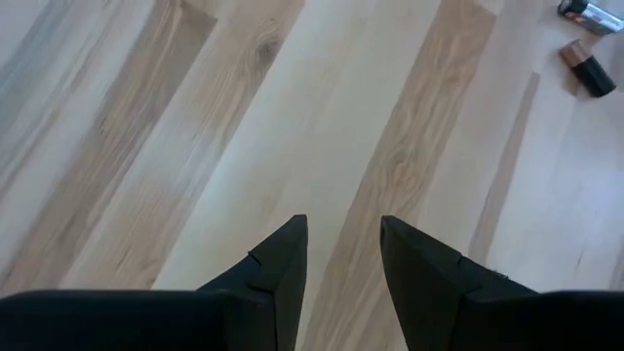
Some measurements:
The z-distance from the camera to the black-and-copper battery near <577, 57> is 246 mm.
Based on the photo, the length of the black-and-copper battery near <577, 57> is estimated at 49 mm.
